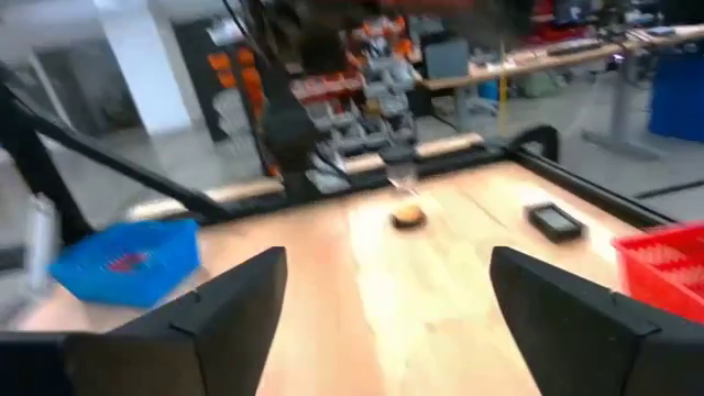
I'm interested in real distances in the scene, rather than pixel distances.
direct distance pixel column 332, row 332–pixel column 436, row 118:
352 cm
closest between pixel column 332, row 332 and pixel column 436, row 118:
Pixel column 332, row 332
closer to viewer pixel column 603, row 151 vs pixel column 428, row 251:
Pixel column 428, row 251
